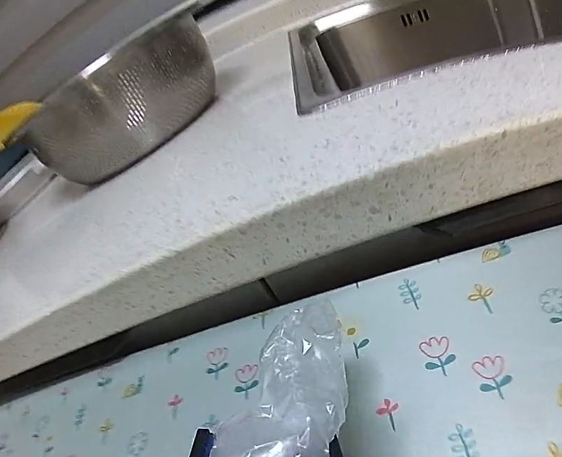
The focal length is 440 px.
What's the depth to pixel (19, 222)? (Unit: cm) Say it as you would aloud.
Fifty-eight centimetres.
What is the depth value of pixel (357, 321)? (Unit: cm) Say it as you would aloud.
Twenty-four centimetres.
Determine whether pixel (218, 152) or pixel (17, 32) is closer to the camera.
Pixel (218, 152).
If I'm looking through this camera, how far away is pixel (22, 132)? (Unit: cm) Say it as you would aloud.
Forty-one centimetres.
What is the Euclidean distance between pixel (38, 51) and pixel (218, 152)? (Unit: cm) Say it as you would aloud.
Sixty-six centimetres.
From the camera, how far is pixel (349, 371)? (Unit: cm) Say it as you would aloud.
Twenty-one centimetres.
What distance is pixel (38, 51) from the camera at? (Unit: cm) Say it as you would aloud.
Seventy-four centimetres.
